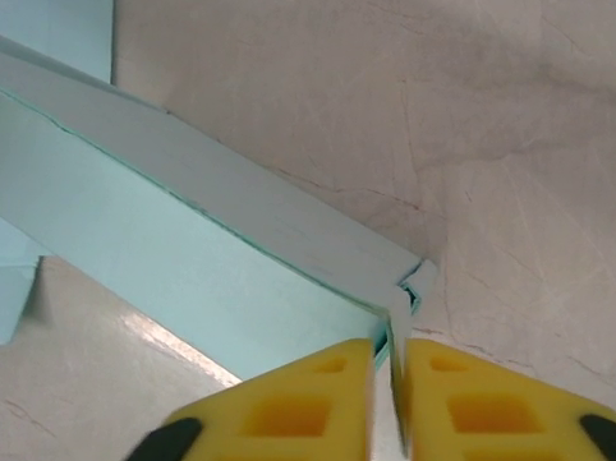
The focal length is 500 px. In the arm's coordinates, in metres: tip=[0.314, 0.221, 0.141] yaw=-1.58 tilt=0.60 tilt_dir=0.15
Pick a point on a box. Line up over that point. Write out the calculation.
Box: pixel (168, 224)
Spot straight below the gripper: (419, 296)
Offset right in the image ≈ -0.052 m
Offset up in the image ≈ 0.028 m
Image right, in the arm's axes = (cos(yaw), sin(yaw)) = (cos(-1.58), sin(-1.58)) = (-0.009, -1.000)
Image up, in the arm's axes = (-sin(yaw), cos(yaw)) = (1.000, -0.009)
Move = offset right × image right + offset up × image up = -0.052 × (-0.009, -1.000) + 0.028 × (1.000, -0.009) = (0.028, 0.052) m
Target = tip + move = (0.314, 0.221) + (0.028, 0.052) = (0.342, 0.273) m
Length of the move = √(0.028² + 0.052²) = 0.059 m
Lined up before moving (within 0.02 m)? 0.059 ≥ 0.02, so no
